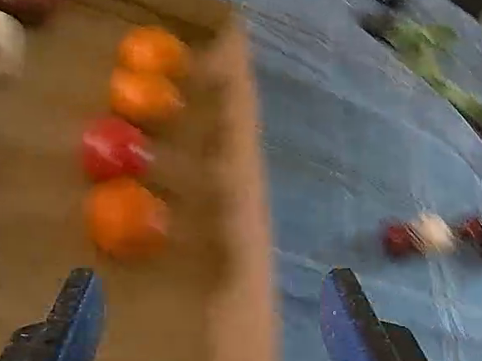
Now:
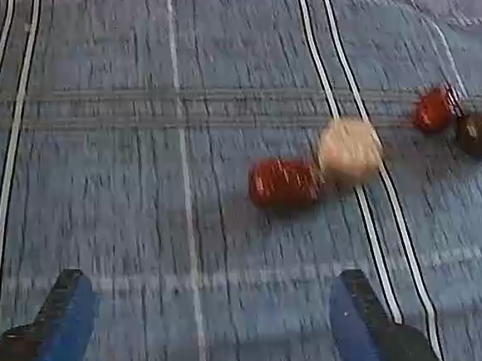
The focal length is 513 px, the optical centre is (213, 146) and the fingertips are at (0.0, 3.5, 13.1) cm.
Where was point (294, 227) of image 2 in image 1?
[400, 265]
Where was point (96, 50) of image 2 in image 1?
[289, 114]
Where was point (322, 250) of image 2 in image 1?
[412, 282]
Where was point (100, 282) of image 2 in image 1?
[303, 260]
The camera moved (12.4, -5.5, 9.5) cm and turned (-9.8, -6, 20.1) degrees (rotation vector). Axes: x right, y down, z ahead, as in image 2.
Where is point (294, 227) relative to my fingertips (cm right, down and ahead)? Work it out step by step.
In image 1: (400, 265)
Lens distortion: too large to triangulate
Estimated depth ~ 19.1 cm
Right of the camera = (x - centre x) * depth / focal length = (294 - 213) * 19.1 / 513 = 3.0 cm
Down from the camera = (y - centre y) * depth / focal length = (227 - 146) * 19.1 / 513 = 3.0 cm
From the fingertips = (right, down, depth) - fingertips = (3.0, 3.0, 19.1) - (0.0, 3.5, 13.1) = (3.0, -0.5, 6.0) cm
Between the fingers? no
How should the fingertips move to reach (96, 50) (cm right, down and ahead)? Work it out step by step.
In image 1: (289, 114)
Lens distortion: small
Corrected for the turn = (289, 114) rotated by (9.8, 6, -20.1) degrees = (315, -11)
Parallax in x = 315 - 96 = 219 px
Pixels from centre = 315 - 213 = 102 px
Depth = (focal length * move right - pixels from centre * move ahead) / parallax = (513 * 12.4 - 102 * 9.5) / 219 = (6361.2 - 969) / 219 = 5392.2 / 219 = 24.6 cm
Right of the camera = (x - centre x) * depth / focal length = (96 - 213) * 24.6 / 513 = -5.6 cm
Down from the camera = (y - centre y) * depth / focal length = (50 - 146) * 24.6 / 513 = -4.6 cm
From the fingertips = (right, down, depth) - fingertips = (-5.6, -4.6, 24.6) - (0.0, 3.5, 13.1) = (-5.6, -8.1, 11.5) cm
Between the fingers? no
